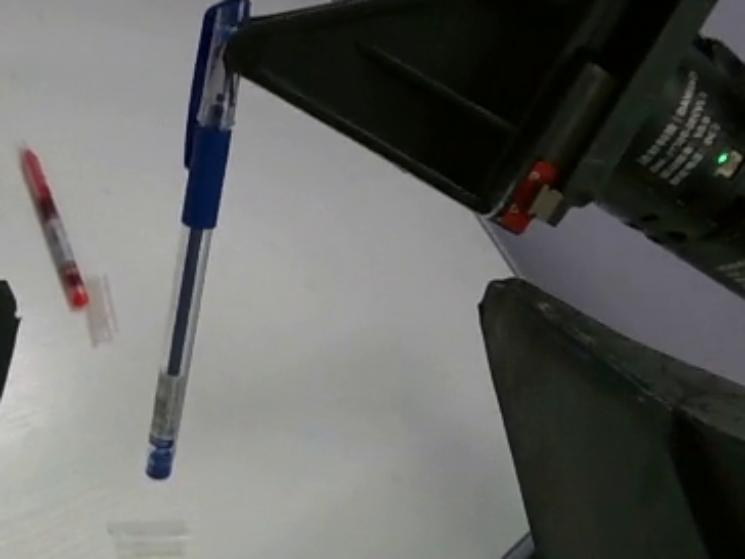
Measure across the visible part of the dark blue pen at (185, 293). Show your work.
Actual size ~ 14.7 cm
Endpoints: (160, 477), (226, 0)
Size in the image = sqrt((226 - 160)**2 + (477 - 0)**2) = 482 px
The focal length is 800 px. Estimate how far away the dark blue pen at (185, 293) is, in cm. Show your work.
Depth = focal length * actual size / size in the image = 800 * 14.7 / 482 = 24.4 cm
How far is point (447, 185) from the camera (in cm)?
22.2
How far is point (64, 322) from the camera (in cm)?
47.8
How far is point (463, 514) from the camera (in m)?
0.585
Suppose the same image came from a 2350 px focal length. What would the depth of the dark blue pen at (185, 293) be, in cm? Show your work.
Depth = focal length * actual size / size in the image = 2350 * 14.7 / 482 = 71.7 cm
